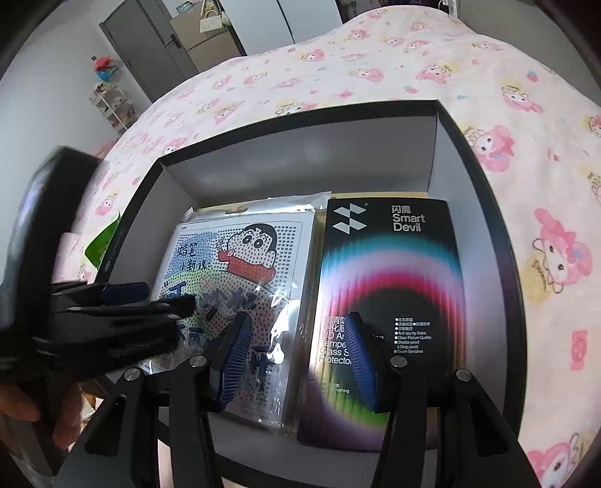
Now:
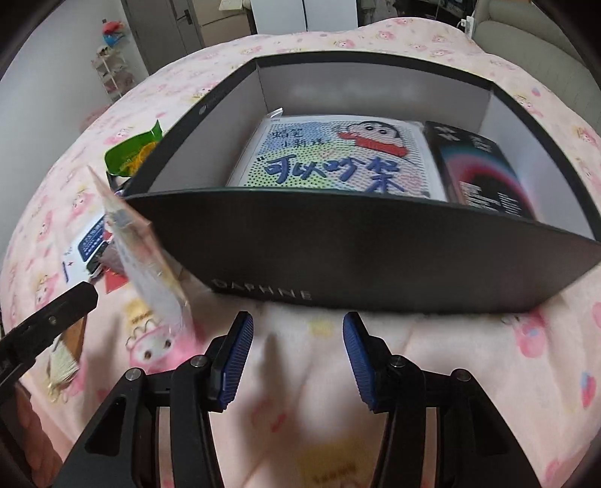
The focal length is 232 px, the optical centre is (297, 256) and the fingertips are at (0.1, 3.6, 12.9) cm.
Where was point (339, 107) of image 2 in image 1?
[250, 186]
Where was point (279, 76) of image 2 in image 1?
[185, 171]
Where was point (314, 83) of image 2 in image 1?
[217, 170]
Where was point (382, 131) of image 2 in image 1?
[258, 243]
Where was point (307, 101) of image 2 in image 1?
[221, 186]
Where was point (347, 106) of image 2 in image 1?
[257, 184]
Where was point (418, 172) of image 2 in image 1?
[274, 308]
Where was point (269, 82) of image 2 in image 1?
[180, 177]
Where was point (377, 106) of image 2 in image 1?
[289, 177]
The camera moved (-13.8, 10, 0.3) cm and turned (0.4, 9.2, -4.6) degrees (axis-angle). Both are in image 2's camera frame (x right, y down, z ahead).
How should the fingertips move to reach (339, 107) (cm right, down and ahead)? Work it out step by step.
Match in image 1: (250, 186)
Lens distortion: too large to triangulate
Estimated depth ≈ 23.1 cm
Right of the camera ≈ 5.1 cm
Down from the camera ≈ -17.8 cm
From the fingertips = (right, down, depth) - fingertips = (5.1, -17.8, 23.1) - (0.1, 3.6, 12.9) = (5.0, -21.4, 10.2) cm
If I closed now, would that point be between the fingertips? no
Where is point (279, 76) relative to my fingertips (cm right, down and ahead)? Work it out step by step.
Match in image 1: (185, 171)
Lens distortion: too large to triangulate
Estimated depth ≈ 20.7 cm
Right of the camera ≈ -2.0 cm
Down from the camera ≈ -20.7 cm
From the fingertips = (right, down, depth) - fingertips = (-2.0, -20.7, 20.7) - (0.1, 3.6, 12.9) = (-2.1, -24.3, 7.8) cm
If I closed now, would that point be between the fingertips? no
